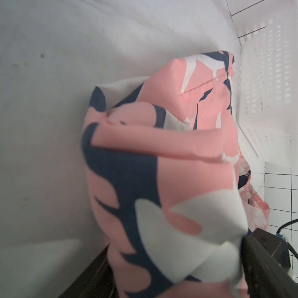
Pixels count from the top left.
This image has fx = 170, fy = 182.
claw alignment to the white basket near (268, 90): Right by 0.167 m, up by 0.041 m.
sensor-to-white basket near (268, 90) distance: 0.297 m.
